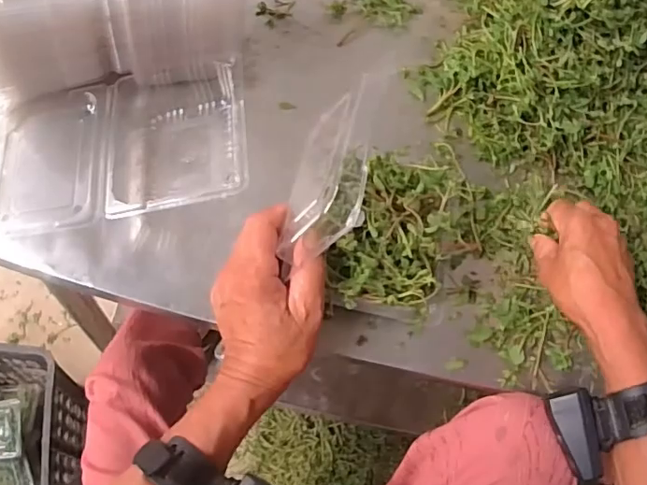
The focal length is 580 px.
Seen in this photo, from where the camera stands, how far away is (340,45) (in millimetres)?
563

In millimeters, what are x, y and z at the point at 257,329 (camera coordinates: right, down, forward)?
(-43, 56, 370)

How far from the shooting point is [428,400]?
111.5 centimetres

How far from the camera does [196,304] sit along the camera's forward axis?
433mm

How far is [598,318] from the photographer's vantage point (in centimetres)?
36.9

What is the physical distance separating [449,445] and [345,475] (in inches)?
28.78

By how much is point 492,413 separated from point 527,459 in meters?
0.048

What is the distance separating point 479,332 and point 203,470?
237 mm

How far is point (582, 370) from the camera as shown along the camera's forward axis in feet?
1.440

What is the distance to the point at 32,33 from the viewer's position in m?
0.387

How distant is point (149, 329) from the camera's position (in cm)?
68.5

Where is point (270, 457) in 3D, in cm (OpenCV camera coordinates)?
(-11.6, 43.5, 111.5)

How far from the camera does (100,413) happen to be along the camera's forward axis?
0.550 metres

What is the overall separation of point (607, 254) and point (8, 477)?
1.064 m

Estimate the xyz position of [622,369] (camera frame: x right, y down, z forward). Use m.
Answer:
(0.206, 0.088, 0.352)

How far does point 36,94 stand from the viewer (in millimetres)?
452
